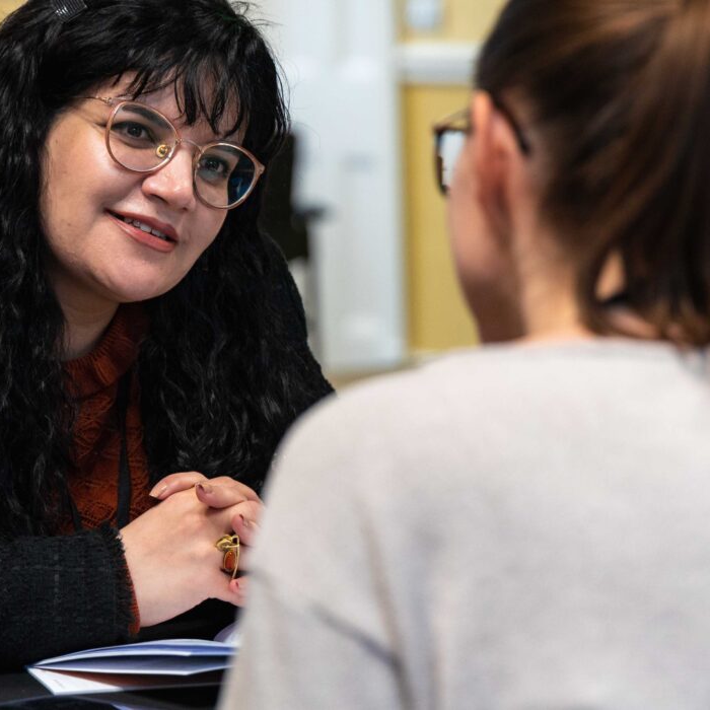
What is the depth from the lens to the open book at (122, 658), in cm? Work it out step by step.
Edges: (30, 675), (239, 634)
Actual span across the line of sight ≈ 13.3 cm
Span in pixels = √((239 − 30)² + (675 − 634)²) = 213 px
Focal length ≈ 2950 px
Distance = focal length × actual span ÷ span in pixels = 2950 × 13.3 ÷ 213 = 184.2 cm
